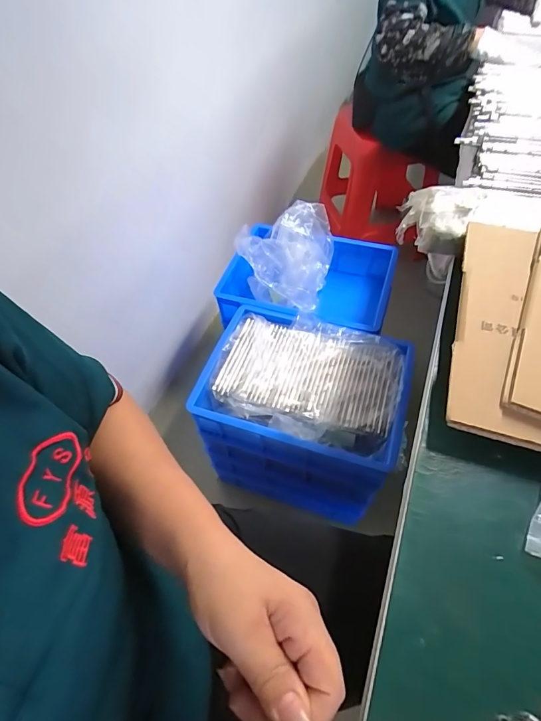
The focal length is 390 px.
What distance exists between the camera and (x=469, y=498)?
33.1 centimetres

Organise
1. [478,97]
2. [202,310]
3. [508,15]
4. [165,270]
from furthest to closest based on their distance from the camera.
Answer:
[202,310]
[165,270]
[508,15]
[478,97]

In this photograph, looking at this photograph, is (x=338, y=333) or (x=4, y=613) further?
(x=338, y=333)

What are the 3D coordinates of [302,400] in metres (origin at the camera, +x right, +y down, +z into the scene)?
(0.062, 0.078, 0.763)

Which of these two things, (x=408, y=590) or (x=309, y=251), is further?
(x=309, y=251)

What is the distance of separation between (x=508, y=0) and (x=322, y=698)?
1412 mm

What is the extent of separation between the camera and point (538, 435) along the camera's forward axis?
332 mm

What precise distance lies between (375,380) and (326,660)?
1.943ft

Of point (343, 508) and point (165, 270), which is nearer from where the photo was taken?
point (343, 508)

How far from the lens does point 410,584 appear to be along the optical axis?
11.72 inches

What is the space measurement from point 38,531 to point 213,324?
127.8 cm

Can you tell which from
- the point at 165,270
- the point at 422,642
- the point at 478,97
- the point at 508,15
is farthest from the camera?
the point at 165,270

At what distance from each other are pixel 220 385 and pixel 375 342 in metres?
0.34

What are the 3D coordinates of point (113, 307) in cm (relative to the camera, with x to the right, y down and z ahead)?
(-51.2, -17.2, 126.6)

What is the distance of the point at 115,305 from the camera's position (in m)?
1.26

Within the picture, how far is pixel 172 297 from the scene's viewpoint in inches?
53.80

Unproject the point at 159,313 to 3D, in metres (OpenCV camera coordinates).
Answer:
(-0.396, -0.167, 1.382)

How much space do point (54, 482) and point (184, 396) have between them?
1.29 meters

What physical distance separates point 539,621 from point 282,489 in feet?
2.20

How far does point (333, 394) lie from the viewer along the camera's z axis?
2.563ft

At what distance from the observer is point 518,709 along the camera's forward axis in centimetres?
25.0

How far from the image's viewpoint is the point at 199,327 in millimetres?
1444

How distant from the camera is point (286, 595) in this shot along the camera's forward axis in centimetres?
23.1
